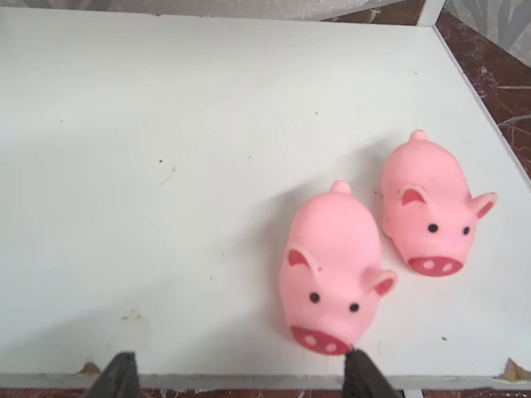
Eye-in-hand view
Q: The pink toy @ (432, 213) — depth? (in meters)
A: Approx. 0.136 m
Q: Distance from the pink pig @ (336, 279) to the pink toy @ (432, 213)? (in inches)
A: Approx. 1.7 in
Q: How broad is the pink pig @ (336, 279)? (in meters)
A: Approx. 0.034 m
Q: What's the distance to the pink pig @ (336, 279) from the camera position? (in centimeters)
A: Approx. 11.7 cm
